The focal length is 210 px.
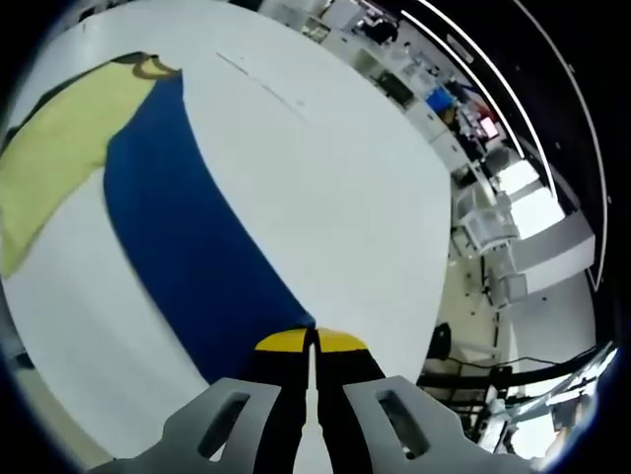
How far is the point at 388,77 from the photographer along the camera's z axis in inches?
84.50

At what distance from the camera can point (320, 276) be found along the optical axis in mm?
239

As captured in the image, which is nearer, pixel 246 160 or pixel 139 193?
pixel 139 193

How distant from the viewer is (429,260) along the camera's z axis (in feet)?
1.259

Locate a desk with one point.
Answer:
(258,87)

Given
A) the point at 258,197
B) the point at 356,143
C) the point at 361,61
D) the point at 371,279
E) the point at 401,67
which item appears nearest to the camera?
the point at 258,197

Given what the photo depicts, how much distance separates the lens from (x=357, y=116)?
0.456 meters

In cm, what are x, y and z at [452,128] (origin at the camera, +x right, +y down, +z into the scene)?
(143.4, -110.9, 156.8)

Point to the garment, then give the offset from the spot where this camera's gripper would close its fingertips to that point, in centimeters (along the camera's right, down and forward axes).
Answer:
(187, 256), offset (-12.4, -3.8, 3.8)

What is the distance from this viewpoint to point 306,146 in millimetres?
310

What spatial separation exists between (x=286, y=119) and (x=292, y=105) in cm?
5.8

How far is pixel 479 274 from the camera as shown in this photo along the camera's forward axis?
259.8 centimetres

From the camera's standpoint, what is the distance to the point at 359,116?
1.524 feet

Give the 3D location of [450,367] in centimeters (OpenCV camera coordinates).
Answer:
(140.9, 132.7, 147.0)

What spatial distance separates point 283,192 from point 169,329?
0.660ft

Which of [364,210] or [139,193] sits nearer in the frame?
[139,193]

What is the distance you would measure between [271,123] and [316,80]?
11.41 inches

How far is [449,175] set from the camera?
29.03 inches

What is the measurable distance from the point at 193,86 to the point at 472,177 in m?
3.458
